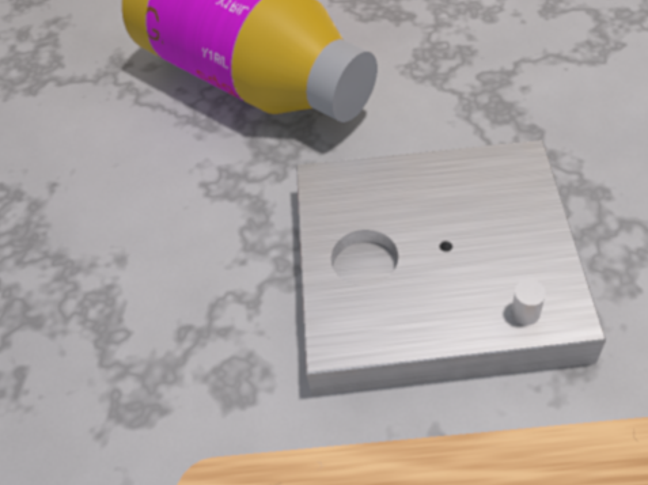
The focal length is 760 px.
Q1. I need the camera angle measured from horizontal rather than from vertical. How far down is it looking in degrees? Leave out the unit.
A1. 54

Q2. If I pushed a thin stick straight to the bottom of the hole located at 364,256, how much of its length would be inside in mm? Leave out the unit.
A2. 7

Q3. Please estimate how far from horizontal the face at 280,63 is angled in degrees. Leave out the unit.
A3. 57

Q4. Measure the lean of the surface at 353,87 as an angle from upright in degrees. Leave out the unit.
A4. 0

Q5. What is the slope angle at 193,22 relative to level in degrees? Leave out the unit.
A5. 50

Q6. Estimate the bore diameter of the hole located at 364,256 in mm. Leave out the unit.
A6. 24

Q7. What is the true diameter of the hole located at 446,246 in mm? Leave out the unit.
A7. 5

